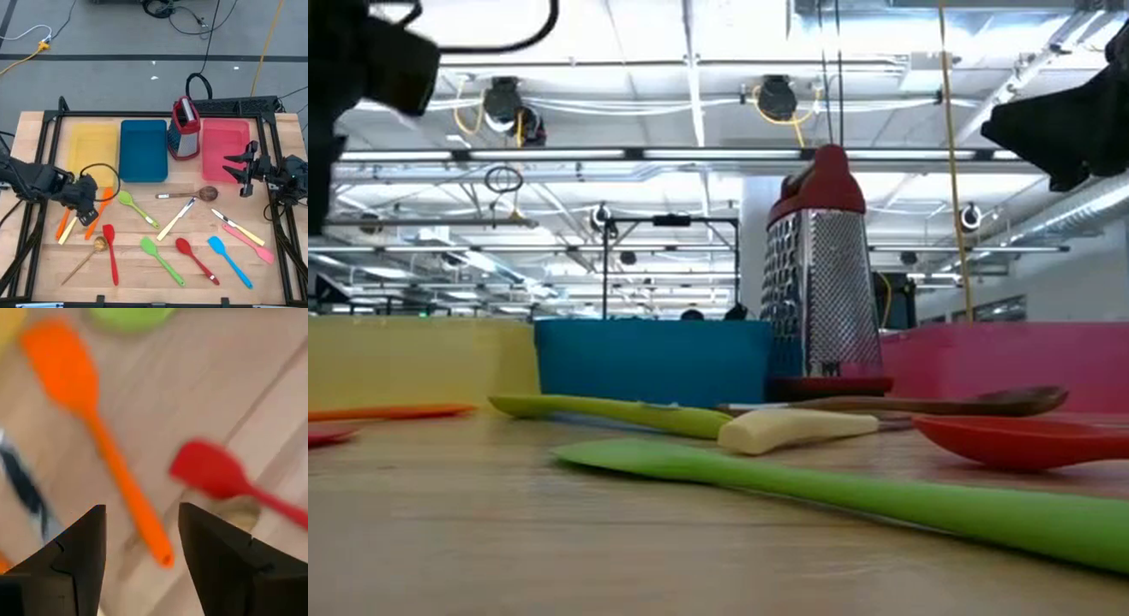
The fingertips would draw even with the dark-handled utensil near (x=18, y=479) after a forward move of 8.4 cm.
Taken left-right from the claw, the dark-handled utensil near (x=18, y=479) is located 7.9 cm left.
To aim the arm at the long orange spatula near (x=87, y=419), jog it 3.0 cm left and 1.8 cm up.
Looking through the camera, the long orange spatula near (x=87, y=419) is about 19.7 cm away.
